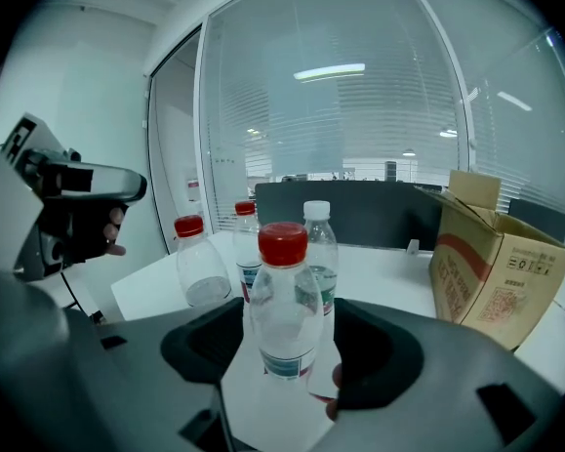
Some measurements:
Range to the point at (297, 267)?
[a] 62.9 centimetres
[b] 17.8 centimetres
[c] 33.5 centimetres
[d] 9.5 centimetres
d
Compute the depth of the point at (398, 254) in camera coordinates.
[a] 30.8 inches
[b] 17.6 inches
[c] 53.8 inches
b
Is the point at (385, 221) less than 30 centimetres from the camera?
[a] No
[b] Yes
a
